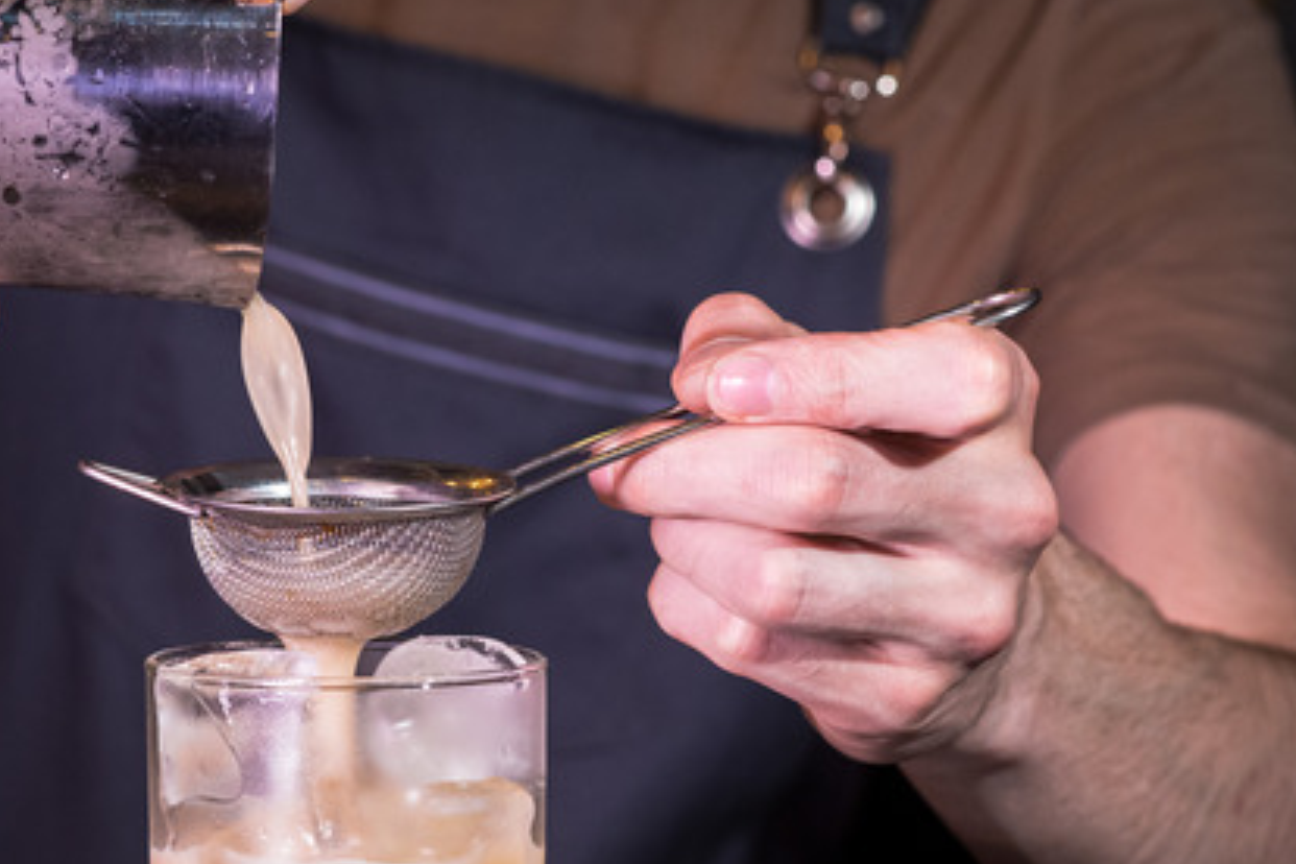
Input: How far into the scene is the strainer handle located at (693, 421), counting from the camera in mm? Number only.
Output: 896
Input: How far into the scene is the fine mesh strainer located at (392, 524), counting from the camera in mm? Number only.
Output: 901
Input: How far into the scene is the point at (42, 853), counting from the camera in mm? Number only.
Output: 1218
Input: How far into the scene is the point at (1062, 668), counting from the camera in mm? Number only.
Output: 1017
Input: How far into the scene is the point at (389, 314), counting from the camera in mm? Number only.
Output: 1192
Input: How far into the scene is the point at (900, 42), counting from the camera in mm? Number only.
Output: 1182
Input: Could you work out the distance between the strainer handle located at (693, 421) and the fine mesh strainer located at (392, 524) in mm? Number only.
Output: 67
Input: how far between the point at (900, 42) and the point at (389, 314)
[mm] Number only.
Output: 161
